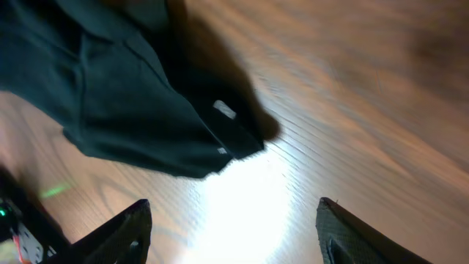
Prompt: After a 2 in push forward along its pointing axis, is the end effector still shy of the black garment located at (141, 119)? Reply YES or NO.
Response: YES

Prompt: how far left-right is the black garment located at (141, 119) relative to the hand
Use a full sentence.
Response: Compared with the fingertips, the black garment located at (141, 119) sits off to the side by 3.3 in to the left.

